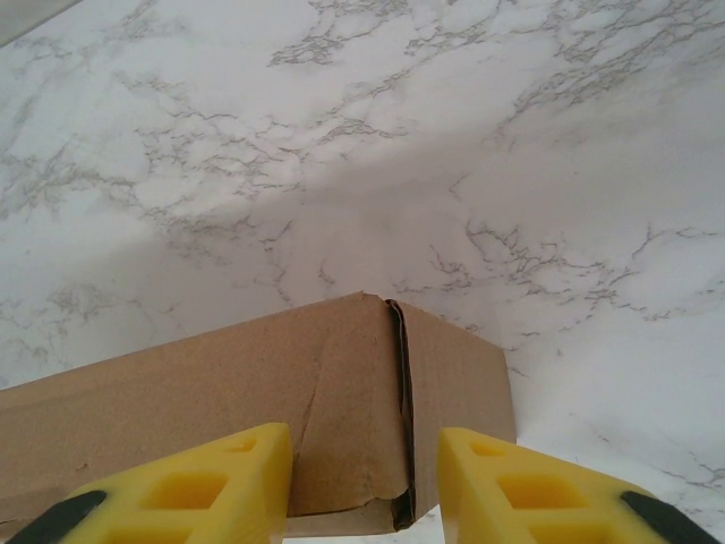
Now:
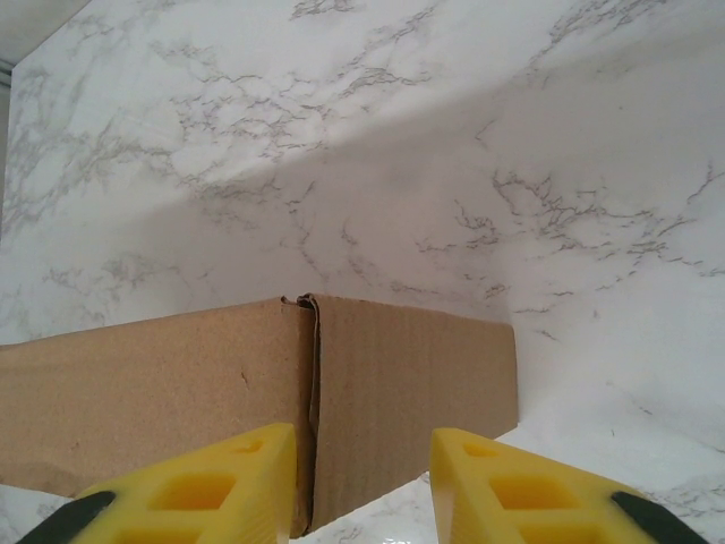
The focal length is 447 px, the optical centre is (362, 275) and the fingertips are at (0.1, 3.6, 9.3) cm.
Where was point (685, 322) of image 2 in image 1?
[635, 360]
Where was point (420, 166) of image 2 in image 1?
[397, 212]
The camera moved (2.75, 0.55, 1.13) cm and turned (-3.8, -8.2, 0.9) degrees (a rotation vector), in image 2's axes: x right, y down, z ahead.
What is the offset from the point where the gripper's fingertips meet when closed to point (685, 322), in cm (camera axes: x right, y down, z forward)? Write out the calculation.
In image 1: (635, 360)
Lens distortion: small
With the camera's turn undone = (635, 360) rotated by (3.8, 8.2, -0.9) degrees = (730, 332)
Parallax in x = 730 - 685 = 45 px
Pixels from centre = 730 - 362 = 368 px
Depth = (focal length × move right - pixels from centre × move ahead) / parallax = (447 × 2.75 - 368 × 1.13) / 45 = (1229.25 - 415.84) / 45 = 813.41 / 45 = 18.1 cm
Right of the camera ≈ 13.3 cm
Down from the camera ≈ 1.9 cm
From the fingertips = (right, down, depth) - fingertips = (13.3, 1.9, 18.1) - (0.1, 3.6, 9.3) = (13.2, -1.7, 8.8) cm
Would closing now pinch that exact spot? no
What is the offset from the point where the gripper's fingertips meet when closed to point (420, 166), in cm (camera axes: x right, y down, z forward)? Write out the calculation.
In image 1: (397, 212)
Lens distortion: small
With the camera's turn undone = (397, 212) rotated by (3.8, 8.2, -0.9) degrees = (462, 179)
Parallax in x = 462 - 420 = 42 px
Pixels from centre = 462 - 362 = 100 px
Depth = (focal length × move right - pixels from centre × move ahead) / parallax = (447 × 2.75 - 100 × 1.13) / 42 = (1229.25 - 113) / 42 = 1116.25 / 42 = 26.6 cm
Right of the camera = (x - centre x) × depth / focal length = (420 - 362) × 26.6 / 447 = 3.5 cm
Down from the camera = (y - centre y) × depth / focal length = (166 - 275) × 26.6 / 447 = -6.5 cm
From the fingertips = (right, down, depth) - fingertips = (3.5, -6.5, 26.6) - (0.1, 3.6, 9.3) = (3.4, -10.1, 17.3) cm
Would closing now pinch that exact spot? no
